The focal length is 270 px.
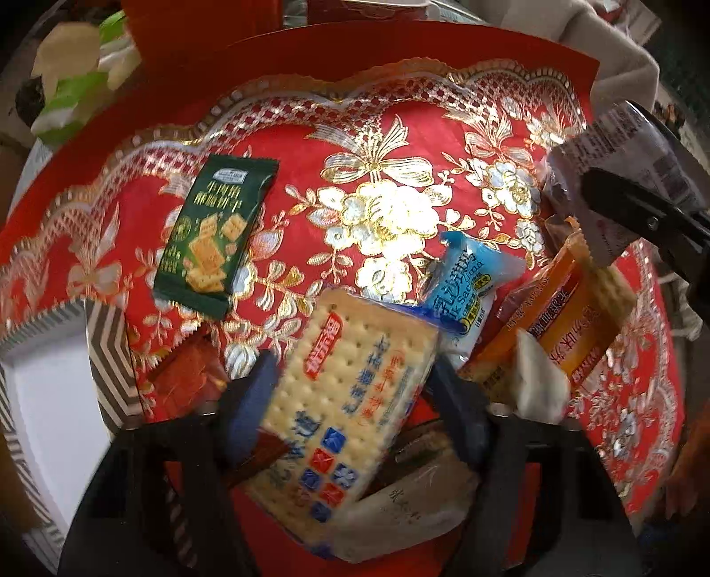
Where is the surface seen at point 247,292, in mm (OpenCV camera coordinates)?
(-54, 1, 136)

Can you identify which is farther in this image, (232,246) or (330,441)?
(232,246)

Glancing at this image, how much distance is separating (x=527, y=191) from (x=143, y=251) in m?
0.270

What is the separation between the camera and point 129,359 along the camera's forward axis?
0.116m

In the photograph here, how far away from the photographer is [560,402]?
0.080 m

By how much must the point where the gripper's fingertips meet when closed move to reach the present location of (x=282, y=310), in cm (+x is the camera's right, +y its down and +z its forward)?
(-3.4, -2.5, 0.5)

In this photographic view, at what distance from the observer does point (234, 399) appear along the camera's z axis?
0.079 m

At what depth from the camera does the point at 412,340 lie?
3.67 inches

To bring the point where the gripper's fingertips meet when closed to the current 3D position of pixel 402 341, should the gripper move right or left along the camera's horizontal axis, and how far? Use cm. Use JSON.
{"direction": "right", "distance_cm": 1.8}

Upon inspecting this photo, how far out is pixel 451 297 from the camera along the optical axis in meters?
0.119

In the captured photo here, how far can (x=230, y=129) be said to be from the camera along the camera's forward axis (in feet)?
0.507

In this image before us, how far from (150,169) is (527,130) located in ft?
1.030

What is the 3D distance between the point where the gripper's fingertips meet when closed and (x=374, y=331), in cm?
3.8

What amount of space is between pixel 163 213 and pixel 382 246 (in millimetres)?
140

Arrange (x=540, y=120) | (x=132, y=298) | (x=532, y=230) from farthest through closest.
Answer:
1. (x=540, y=120)
2. (x=532, y=230)
3. (x=132, y=298)

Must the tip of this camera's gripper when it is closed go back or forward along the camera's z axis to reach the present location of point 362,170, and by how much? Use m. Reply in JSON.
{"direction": "forward", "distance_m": 0.025}

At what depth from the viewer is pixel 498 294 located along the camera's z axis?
0.142m

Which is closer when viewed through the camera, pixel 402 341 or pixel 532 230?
pixel 402 341

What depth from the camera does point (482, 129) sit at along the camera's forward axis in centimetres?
17.2

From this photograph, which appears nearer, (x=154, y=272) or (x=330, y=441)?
(x=330, y=441)

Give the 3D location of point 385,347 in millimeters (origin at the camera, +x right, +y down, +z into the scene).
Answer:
(12, 20, 95)

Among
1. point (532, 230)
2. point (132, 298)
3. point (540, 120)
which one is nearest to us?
point (132, 298)

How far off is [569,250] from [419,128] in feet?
0.425

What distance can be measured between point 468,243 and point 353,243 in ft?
0.197

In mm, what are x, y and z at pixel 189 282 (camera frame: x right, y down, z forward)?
(-85, -4, 127)

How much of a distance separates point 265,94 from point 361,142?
0.258 feet

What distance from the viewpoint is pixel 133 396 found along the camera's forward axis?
0.109 metres
